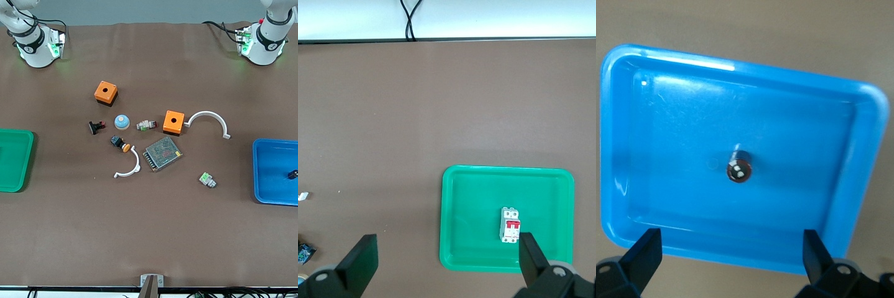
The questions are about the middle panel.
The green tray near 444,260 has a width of 33.5 centimetres.
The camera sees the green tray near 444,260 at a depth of 60.3 centimetres.
